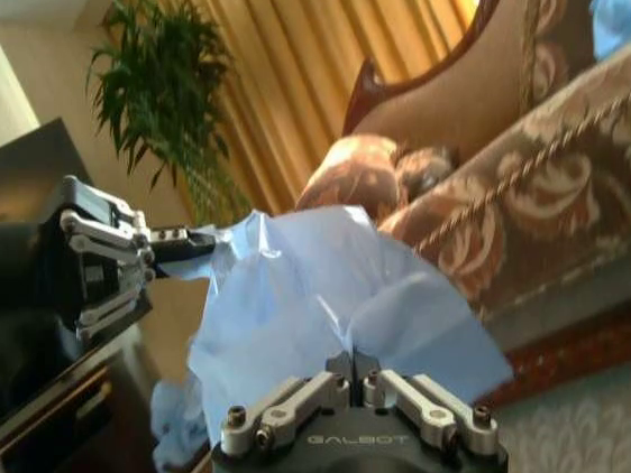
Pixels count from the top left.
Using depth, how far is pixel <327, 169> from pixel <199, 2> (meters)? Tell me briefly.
The real-world distance between pixel <327, 169> and pixel <199, 2> is approximately 2.1 m.
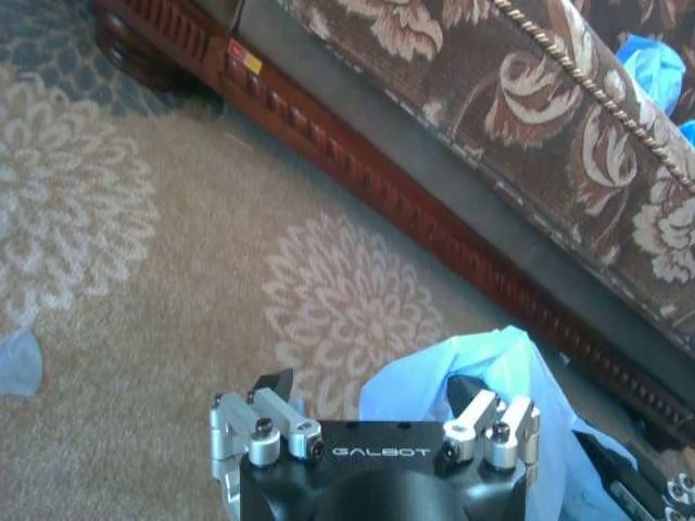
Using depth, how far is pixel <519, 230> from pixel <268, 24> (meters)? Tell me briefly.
The real-world distance between pixel <519, 230> and pixel <268, 24> is approximately 0.6 m.
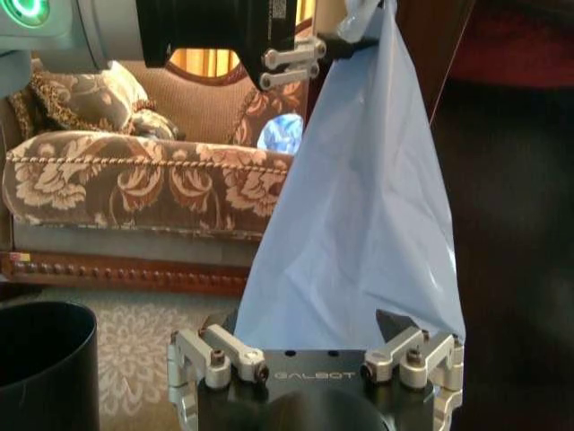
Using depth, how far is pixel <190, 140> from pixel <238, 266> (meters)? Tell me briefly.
The real-world distance between pixel <190, 140> and pixel <238, 266> is approximately 0.9 m.
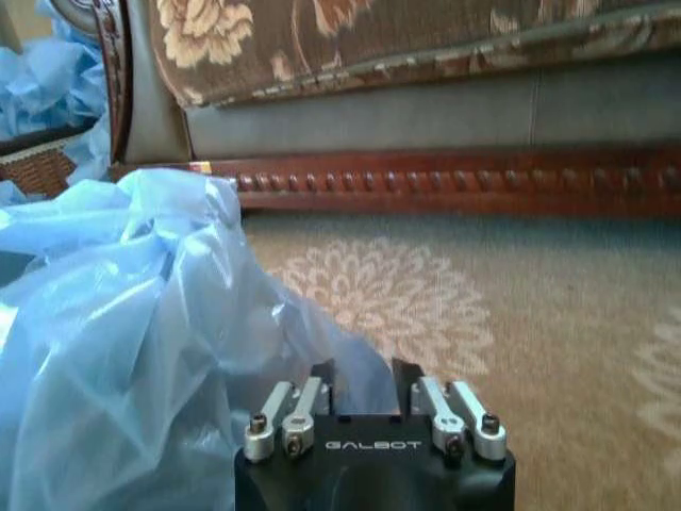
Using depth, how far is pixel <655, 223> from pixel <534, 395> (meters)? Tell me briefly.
The real-world distance between pixel <655, 223> and pixel <534, 395> is approximately 0.4 m.
